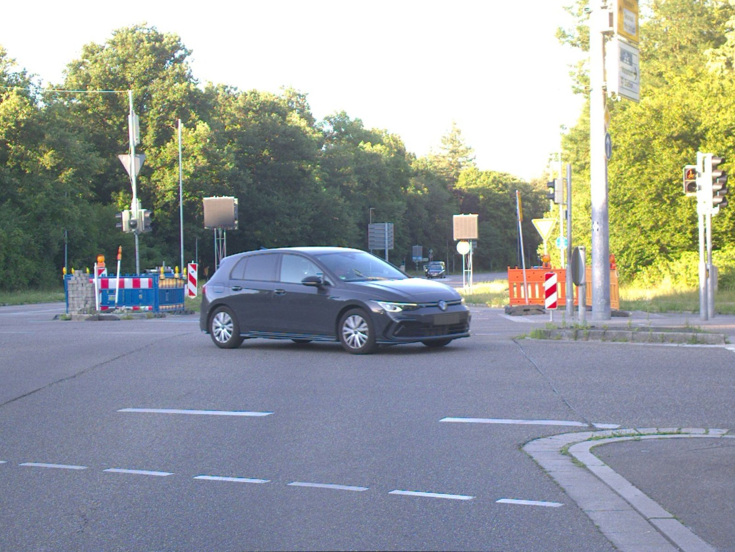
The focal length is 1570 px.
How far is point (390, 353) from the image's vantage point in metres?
21.0

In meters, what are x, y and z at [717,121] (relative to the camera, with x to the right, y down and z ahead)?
(13.55, -5.93, 61.01)

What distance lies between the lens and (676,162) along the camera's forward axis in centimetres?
5976

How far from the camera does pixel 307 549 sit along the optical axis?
7.94 m

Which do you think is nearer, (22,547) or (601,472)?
(22,547)

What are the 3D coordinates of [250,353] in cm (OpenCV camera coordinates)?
(-162, 106, 2177)

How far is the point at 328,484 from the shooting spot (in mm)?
10045

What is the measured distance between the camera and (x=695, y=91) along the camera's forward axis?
64722mm

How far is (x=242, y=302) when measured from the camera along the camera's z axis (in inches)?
879

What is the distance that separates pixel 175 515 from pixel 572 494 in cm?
244

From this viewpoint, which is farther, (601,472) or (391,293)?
(391,293)

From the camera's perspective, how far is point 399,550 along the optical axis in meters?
7.86

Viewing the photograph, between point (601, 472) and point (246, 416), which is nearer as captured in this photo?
point (601, 472)

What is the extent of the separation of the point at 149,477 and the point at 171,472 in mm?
218

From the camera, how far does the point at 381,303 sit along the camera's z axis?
2106 centimetres

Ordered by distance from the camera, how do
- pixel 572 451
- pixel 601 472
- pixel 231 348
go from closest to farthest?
pixel 601 472, pixel 572 451, pixel 231 348

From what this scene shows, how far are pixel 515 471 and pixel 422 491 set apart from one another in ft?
3.43

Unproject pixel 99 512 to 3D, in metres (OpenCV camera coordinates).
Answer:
(-1.53, 1.34, 8.97)

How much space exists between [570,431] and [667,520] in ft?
13.0

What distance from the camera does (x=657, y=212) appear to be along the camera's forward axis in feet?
198

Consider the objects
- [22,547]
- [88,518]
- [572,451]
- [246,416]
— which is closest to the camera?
[22,547]

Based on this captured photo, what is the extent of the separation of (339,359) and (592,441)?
317 inches

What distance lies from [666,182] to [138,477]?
167 feet
